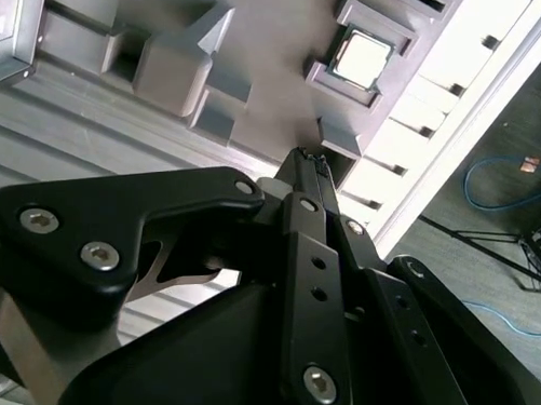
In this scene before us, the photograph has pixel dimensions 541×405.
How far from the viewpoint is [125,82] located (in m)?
0.298

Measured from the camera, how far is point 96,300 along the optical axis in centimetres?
6.8

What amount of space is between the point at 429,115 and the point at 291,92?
115 millimetres

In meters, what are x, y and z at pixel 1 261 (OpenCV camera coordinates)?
(-0.044, 0.010, 0.070)

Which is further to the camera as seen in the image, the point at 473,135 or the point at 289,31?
the point at 473,135

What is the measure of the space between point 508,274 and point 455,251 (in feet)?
0.760

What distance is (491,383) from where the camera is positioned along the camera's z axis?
0.088 metres

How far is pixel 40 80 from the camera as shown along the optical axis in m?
0.343

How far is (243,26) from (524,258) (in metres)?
1.485

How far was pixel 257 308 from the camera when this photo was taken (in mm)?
83

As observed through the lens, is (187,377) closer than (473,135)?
Yes

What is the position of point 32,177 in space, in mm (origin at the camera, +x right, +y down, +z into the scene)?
(-219, -23, 391)

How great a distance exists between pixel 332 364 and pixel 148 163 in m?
0.338

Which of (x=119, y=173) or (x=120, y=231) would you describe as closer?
(x=120, y=231)

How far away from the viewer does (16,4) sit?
0.300 metres

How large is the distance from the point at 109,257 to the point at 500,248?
1590 millimetres

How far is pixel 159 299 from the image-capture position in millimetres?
467

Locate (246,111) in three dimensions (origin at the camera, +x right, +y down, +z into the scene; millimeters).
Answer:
(-19, -73, 344)

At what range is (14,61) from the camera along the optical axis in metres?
0.318

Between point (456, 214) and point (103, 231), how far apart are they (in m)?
1.491

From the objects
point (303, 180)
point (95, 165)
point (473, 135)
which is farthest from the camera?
point (95, 165)

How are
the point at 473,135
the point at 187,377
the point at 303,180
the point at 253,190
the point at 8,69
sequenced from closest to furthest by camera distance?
the point at 187,377 → the point at 253,190 → the point at 303,180 → the point at 8,69 → the point at 473,135

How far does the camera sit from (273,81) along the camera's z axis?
0.331 meters
